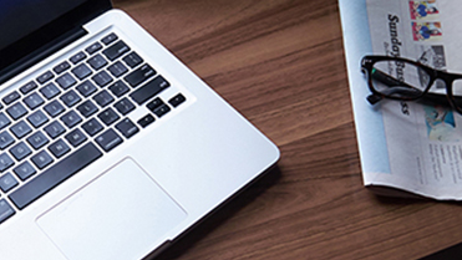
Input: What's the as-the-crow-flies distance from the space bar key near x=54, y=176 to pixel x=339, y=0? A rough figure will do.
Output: 361 mm
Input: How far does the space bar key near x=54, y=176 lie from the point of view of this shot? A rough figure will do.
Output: 776 mm
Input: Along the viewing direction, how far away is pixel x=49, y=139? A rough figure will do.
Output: 792 mm
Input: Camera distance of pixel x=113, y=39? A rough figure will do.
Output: 850 mm
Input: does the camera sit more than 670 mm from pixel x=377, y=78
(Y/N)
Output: Y
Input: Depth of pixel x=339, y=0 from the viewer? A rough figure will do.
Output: 905 mm
